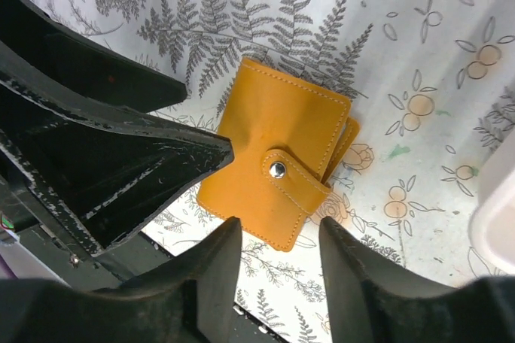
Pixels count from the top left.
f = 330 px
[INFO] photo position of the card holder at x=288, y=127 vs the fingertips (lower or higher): higher
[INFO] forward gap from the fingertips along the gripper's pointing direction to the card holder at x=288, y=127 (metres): 0.062
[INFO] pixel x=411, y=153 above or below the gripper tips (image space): above
